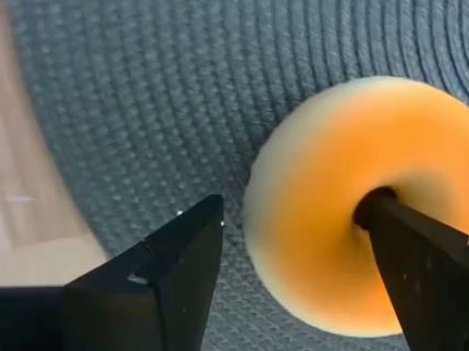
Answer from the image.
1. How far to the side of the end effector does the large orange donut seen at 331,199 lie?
0.7 cm right
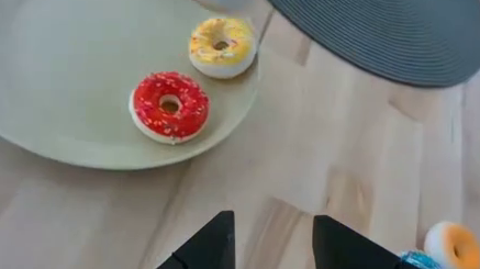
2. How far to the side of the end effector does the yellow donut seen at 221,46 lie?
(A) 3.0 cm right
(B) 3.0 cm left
(B)
